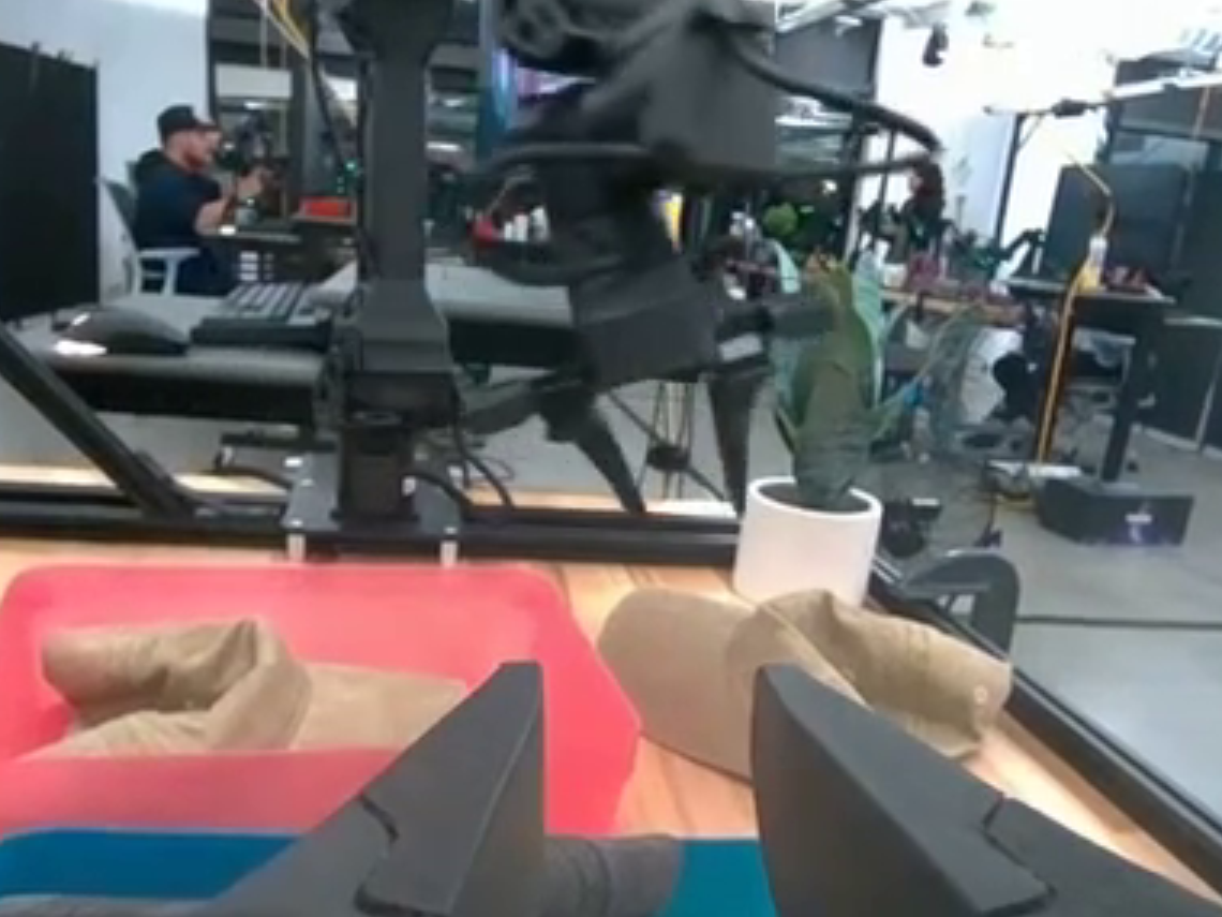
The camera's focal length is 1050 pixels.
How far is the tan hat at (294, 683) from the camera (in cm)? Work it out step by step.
Real size ≈ 18.9 cm
Edges: (57, 691), (459, 679)
Apparent size = √((459 − 57)² + (691 − 679)²) = 402 px
Distance from the camera = focal length × real size ÷ apparent size = 1050 × 18.9 ÷ 402 = 49.4 cm
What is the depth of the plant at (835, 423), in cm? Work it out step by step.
Real size ≈ 16.0 cm
Edges: (817, 511), (863, 287)
Apparent size = √((863 − 817)² + (511 − 287)²) = 229 px
Distance from the camera = focal length × real size ÷ apparent size = 1050 × 16.0 ÷ 229 = 73.4 cm
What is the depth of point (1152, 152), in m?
4.64
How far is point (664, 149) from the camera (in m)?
0.42
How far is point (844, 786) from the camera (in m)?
0.08
